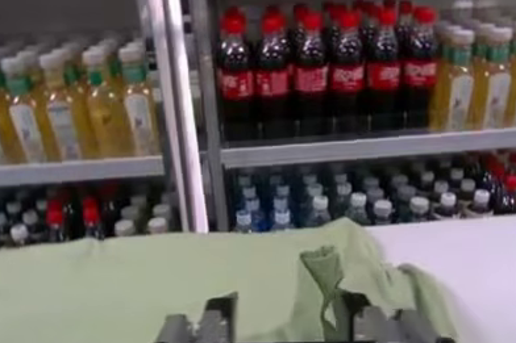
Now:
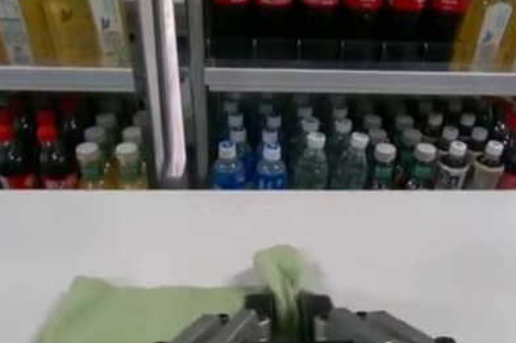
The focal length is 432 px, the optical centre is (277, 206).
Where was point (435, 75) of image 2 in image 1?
[418, 138]
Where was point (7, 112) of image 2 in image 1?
[56, 201]
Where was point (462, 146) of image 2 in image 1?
[452, 196]
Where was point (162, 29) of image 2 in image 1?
[183, 120]
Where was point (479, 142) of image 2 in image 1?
[468, 192]
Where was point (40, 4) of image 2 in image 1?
[87, 113]
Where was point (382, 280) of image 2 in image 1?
[347, 285]
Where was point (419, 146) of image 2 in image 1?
[413, 200]
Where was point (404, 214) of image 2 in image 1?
[367, 242]
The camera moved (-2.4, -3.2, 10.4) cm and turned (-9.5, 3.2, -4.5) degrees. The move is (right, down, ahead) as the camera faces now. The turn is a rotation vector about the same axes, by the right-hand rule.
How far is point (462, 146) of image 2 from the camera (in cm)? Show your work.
In image 1: (452, 196)
Lens distortion: small
With the camera's turn undone = (452, 196) rotated by (9.5, -3.2, 4.5) degrees = (430, 137)
Shift in x = 430 - 462 = -32 px
Pixels from centre = 430 - 277 = 153 px
Depth = (focal length * move right - pixels from centre * move ahead) / shift = (432 * (-2.4) - 153 * 10.4) / (-32) = (-1036.8 - 1591.2) / (-32) = -2628 / (-32) = 82.1 cm
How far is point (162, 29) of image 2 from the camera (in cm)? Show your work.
In image 1: (183, 120)
Lens distortion: small
With the camera's turn undone = (183, 120) rotated by (9.5, -3.2, 4.5) degrees = (162, 32)
Shift in y = 32 - 29 = 3 px, too small to triangulate
Estimated depth: about 57.6 cm
